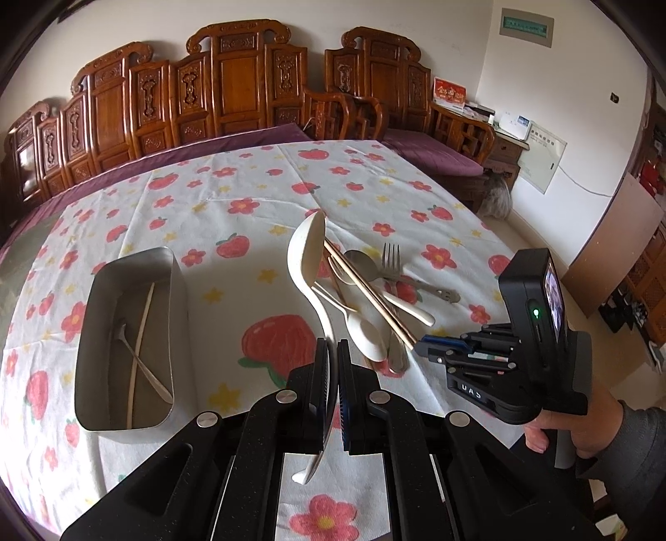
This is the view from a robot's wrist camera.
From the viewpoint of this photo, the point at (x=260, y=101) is 1002 mm away.
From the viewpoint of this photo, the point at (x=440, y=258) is 370 mm away.
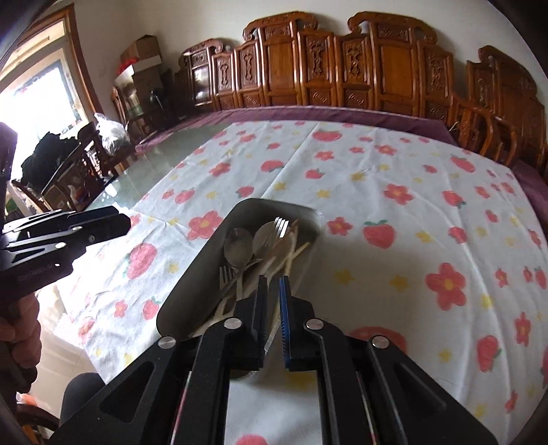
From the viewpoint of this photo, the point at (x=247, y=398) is 164 mm away.
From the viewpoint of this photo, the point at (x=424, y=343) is 161 mm away.
